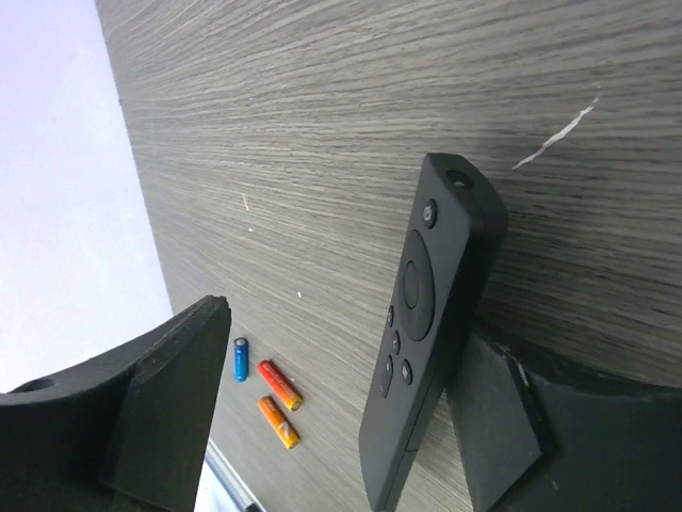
* **fingertip distance (the remote):** 0.07 metres
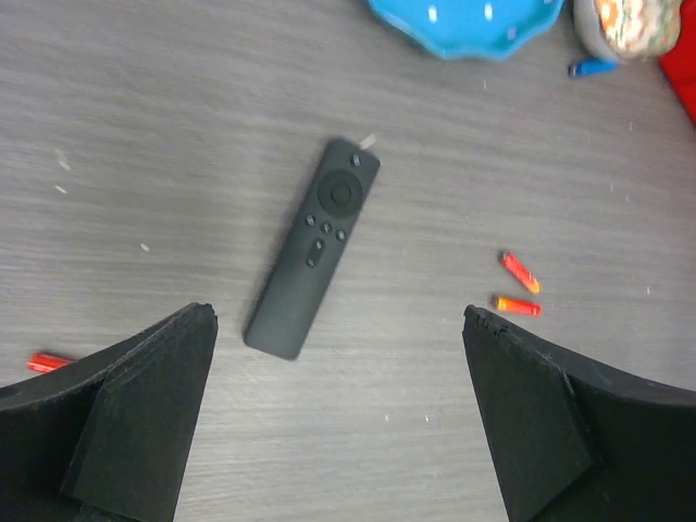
* **fingertip distance (the remote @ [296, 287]):** 0.14 metres
